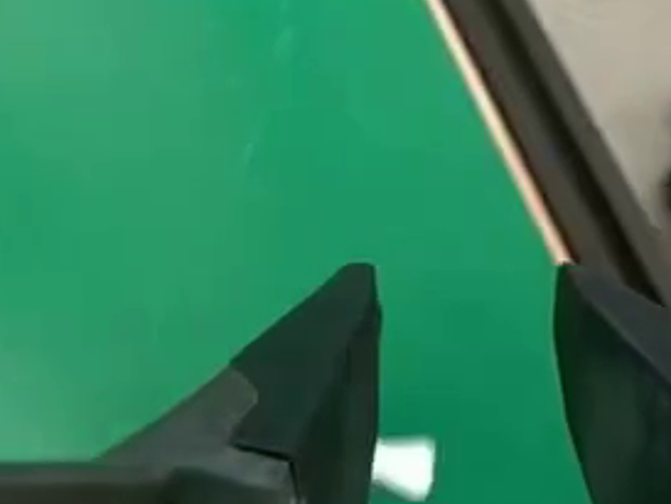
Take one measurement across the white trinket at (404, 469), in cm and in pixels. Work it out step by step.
Real size ≈ 1.1 cm
Endpoints: (404, 438), (404, 500)
Size in pixels = 500 − 438 = 62 px
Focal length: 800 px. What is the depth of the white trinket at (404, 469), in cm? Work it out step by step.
Distance from the camera = focal length × real size / size in pixels = 800 × 1.1 / 62 = 14.2 cm
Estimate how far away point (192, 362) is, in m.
0.16
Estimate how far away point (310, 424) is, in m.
0.07
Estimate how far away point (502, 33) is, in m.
0.19
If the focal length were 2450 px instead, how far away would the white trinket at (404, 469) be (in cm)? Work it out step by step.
Distance from the camera = focal length × real size / size in pixels = 2450 × 1.1 / 62 = 43.5 cm
